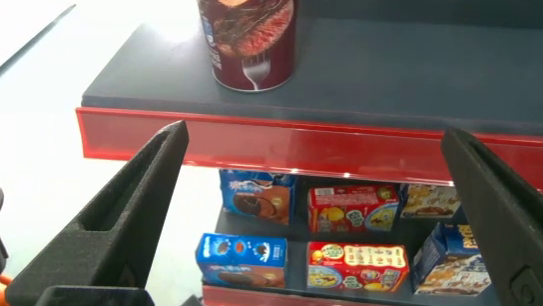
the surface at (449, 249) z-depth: 18 in.
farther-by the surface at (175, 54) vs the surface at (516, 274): 9 in.
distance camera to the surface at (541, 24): 12 in.
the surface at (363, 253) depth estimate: 21 in.
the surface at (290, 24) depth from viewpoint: 9 in.
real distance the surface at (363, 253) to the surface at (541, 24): 15 in.
